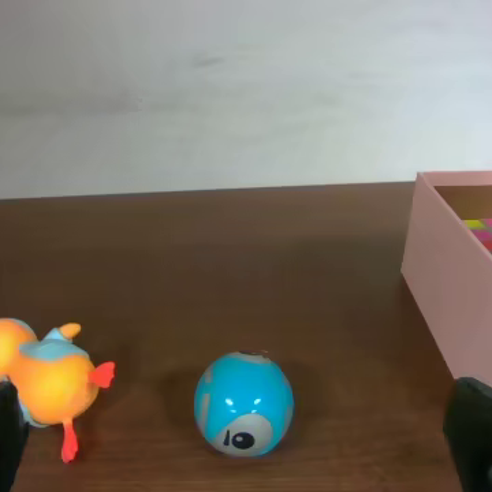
To correct an aim that landed on the ball at column 245, row 402 when the orange toy at column 48, row 368 was the target, which way in the image should it move, right or left? Answer: left
If the photo were rotated a quarter turn counterclockwise, would the orange toy at column 48, row 368 end up nearer the top or bottom? Answer: bottom
